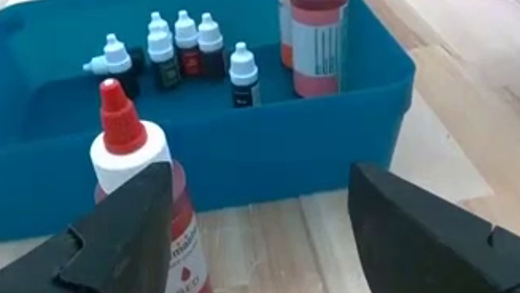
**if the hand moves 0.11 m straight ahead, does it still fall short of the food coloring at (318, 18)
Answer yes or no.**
yes

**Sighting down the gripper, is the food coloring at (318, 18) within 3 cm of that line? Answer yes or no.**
no

